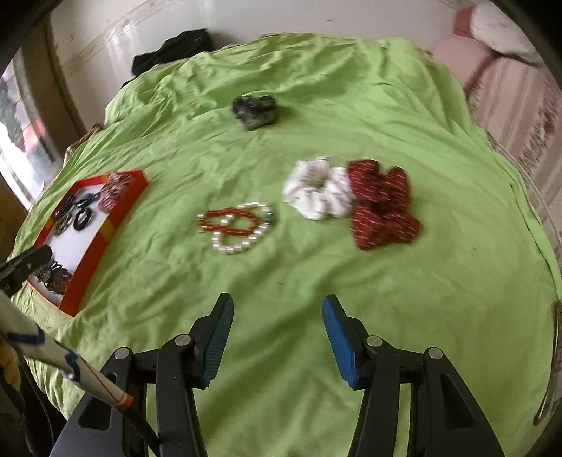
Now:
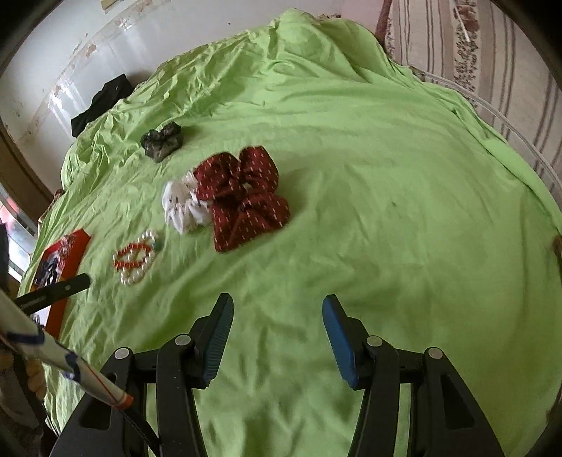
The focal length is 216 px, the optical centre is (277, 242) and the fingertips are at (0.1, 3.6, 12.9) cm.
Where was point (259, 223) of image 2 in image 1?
[399, 235]
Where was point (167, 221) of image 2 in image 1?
[287, 198]
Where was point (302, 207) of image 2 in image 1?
[423, 231]
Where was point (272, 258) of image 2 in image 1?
[406, 267]
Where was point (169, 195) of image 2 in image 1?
[302, 175]
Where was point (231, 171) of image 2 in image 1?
[380, 181]
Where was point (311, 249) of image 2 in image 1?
[431, 267]
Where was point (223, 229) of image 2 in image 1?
[375, 231]
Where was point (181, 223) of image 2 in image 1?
[317, 208]
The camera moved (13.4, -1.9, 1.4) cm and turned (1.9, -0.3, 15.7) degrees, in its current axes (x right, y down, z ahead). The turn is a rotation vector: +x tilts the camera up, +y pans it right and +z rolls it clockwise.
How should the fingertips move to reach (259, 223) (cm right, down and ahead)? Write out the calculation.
In image 1: (399, 235)
Lens distortion: too large to triangulate
Estimated depth ~ 17.8 cm
Right of the camera = (x - centre x) * depth / focal length = (259 - 277) * 17.8 / 216 = -1.5 cm
Down from the camera = (y - centre y) * depth / focal length = (223 - 242) * 17.8 / 216 = -1.6 cm
Offset = (right, down, depth) - fingertips = (-1.5, -1.6, 17.8) - (0.1, 3.6, 12.9) = (-1.6, -5.2, 4.9) cm
Between the fingers? no
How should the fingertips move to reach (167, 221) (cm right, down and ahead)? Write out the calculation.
In image 1: (287, 198)
Lens distortion: too large to triangulate
Estimated depth ~ 23.7 cm
Right of the camera ~ -13.3 cm
Down from the camera ~ -2.5 cm
Offset = (right, down, depth) - fingertips = (-13.3, -2.5, 23.7) - (0.1, 3.6, 12.9) = (-13.4, -6.1, 10.8) cm
Between the fingers? no
